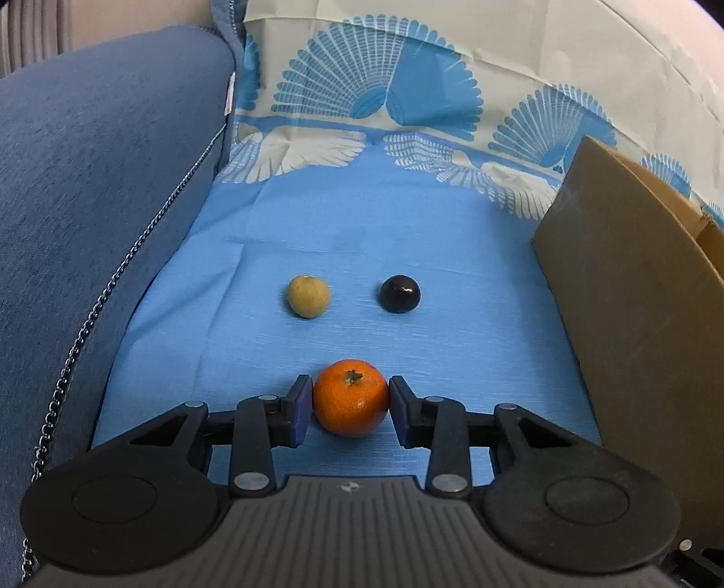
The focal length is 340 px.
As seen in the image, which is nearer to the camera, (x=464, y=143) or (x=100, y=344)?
(x=100, y=344)

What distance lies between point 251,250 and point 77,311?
13.8cm

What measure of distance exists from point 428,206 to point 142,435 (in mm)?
307

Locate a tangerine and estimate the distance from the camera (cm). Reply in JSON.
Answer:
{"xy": [351, 396], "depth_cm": 14.0}

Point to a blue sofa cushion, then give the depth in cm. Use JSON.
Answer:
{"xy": [91, 204], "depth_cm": 13.0}

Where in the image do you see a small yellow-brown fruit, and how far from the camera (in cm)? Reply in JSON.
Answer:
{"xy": [309, 296], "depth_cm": 20.1}

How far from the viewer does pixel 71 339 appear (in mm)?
124

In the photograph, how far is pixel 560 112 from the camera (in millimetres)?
376

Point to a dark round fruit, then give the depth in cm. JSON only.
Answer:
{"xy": [399, 293], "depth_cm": 21.8}

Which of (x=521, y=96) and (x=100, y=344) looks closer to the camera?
(x=100, y=344)

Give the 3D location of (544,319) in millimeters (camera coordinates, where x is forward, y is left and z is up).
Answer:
(248, -160, -14)

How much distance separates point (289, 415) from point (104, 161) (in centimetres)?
16.4

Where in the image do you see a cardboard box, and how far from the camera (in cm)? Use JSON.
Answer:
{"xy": [634, 317], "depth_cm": 16.9}

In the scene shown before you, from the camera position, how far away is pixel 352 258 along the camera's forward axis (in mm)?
253

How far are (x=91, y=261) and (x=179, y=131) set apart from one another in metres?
0.140

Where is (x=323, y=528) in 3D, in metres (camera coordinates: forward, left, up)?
(0.048, 0.005, -0.038)

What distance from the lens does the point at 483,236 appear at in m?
0.303

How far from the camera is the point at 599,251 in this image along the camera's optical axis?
210mm

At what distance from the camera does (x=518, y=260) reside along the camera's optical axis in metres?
0.292

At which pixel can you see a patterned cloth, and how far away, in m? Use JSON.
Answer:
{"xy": [407, 91], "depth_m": 0.370}

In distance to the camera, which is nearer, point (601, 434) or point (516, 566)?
point (516, 566)

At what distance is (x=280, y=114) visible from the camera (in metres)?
0.377

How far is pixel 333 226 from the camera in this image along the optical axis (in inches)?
10.79
